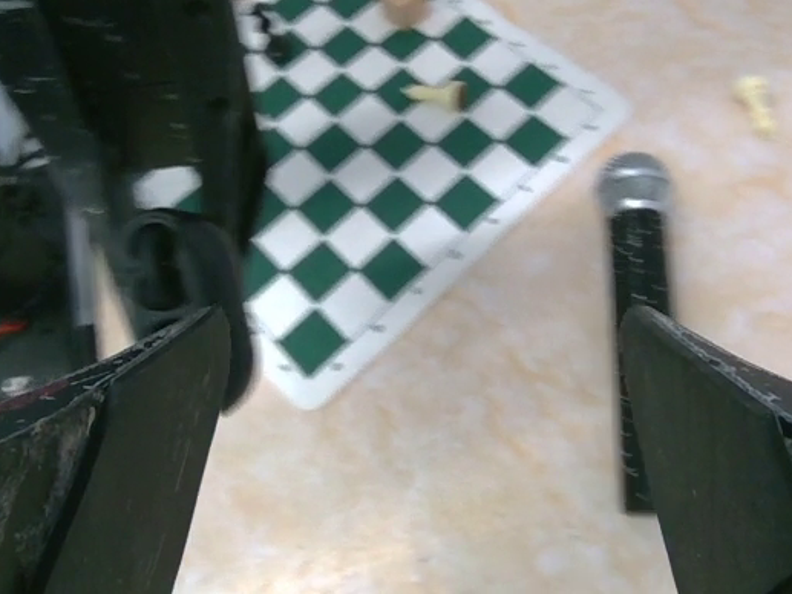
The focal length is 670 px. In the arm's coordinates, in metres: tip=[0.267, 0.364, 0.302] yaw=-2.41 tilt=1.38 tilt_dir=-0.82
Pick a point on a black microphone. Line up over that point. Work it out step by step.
Black microphone: at (634, 184)
Where the gripper would land: (461, 495)
Error right in the image ≈ 0.116 m
Error up in the image ≈ 0.182 m
Image right, in the arm's axes = (cos(yaw), sin(yaw)) = (cos(-2.41), sin(-2.41)) = (-0.744, -0.668)
Image up, in the arm's axes = (-sin(yaw), cos(yaw)) = (0.668, -0.744)
Move = error right × image right + error up × image up = 0.116 × (-0.744, -0.668) + 0.182 × (0.668, -0.744) = (0.035, -0.213) m
Target = tip + move = (0.267, 0.364) + (0.035, -0.213) = (0.302, 0.151) m
Length of the move = √(0.035² + (-0.213)²) = 0.216 m
Lined up to begin with (within 0.02 m)? 0.216 ≥ 0.02, so no
